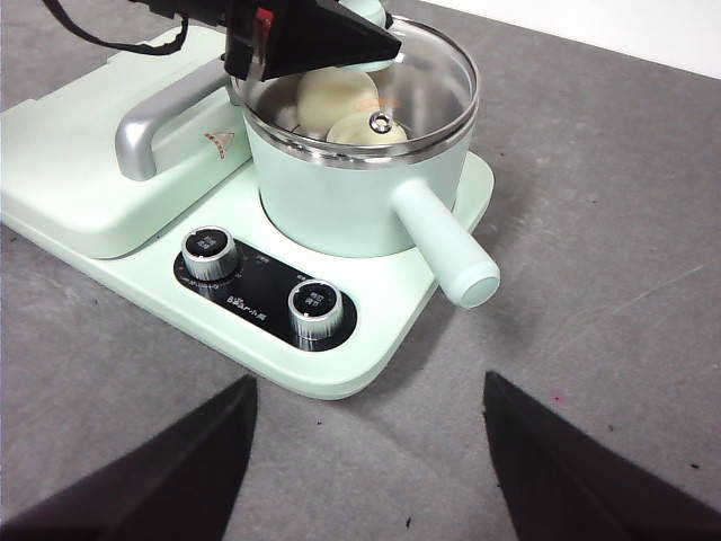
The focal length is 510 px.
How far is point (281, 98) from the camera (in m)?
0.377
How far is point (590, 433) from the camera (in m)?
0.337
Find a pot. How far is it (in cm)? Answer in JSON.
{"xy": [344, 200], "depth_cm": 31.3}
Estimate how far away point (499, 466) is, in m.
0.110
